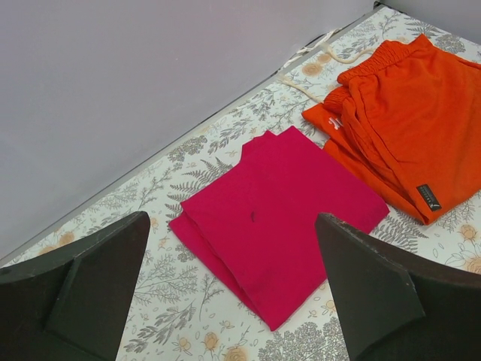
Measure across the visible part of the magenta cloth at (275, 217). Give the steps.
True span: about 25.2 cm
Edges: (218, 277), (333, 159)
Span in pixels = sqrt((333 - 218)^2 + (277 - 159)^2) = 165 px
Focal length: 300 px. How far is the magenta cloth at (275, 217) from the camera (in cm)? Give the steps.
Distance from the camera = focal length * true span / span in pixels = 300 * 25.2 / 165 = 45.8 cm
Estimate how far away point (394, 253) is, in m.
0.091
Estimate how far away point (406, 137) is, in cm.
44.2
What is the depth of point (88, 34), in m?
0.386
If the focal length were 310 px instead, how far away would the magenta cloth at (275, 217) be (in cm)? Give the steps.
Distance from the camera = focal length * true span / span in pixels = 310 * 25.2 / 165 = 47.3 cm
